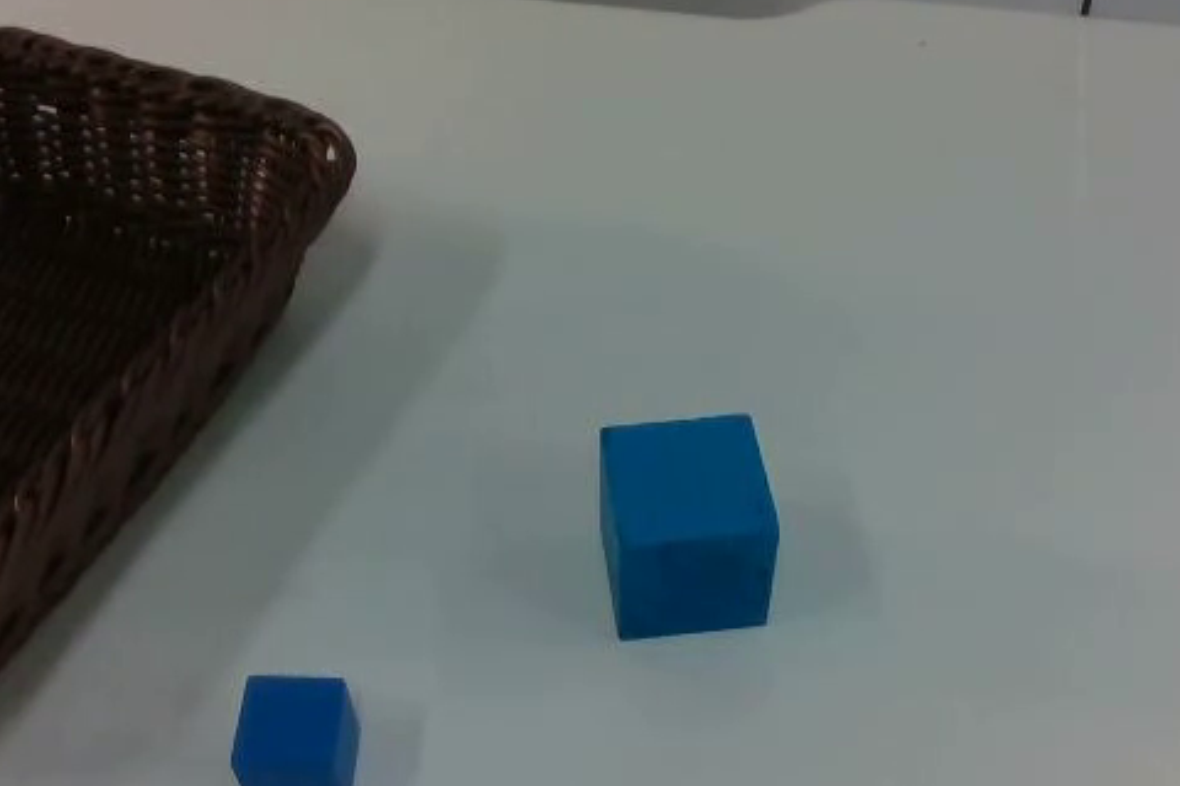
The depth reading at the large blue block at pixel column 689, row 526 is 449 mm.
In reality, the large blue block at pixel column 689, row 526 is 53 mm wide.
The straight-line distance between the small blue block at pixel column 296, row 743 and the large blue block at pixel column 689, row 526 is 131 mm.
